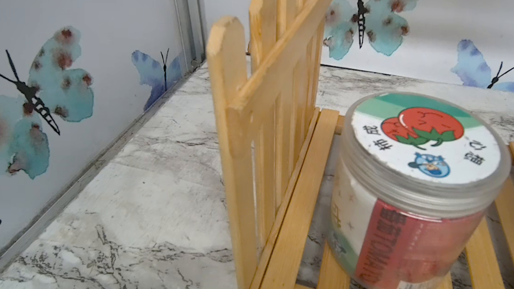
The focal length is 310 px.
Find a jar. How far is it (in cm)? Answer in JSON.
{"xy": [423, 167], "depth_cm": 14.3}
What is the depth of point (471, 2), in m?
0.400
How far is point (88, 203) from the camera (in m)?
0.260
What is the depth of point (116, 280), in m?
0.212
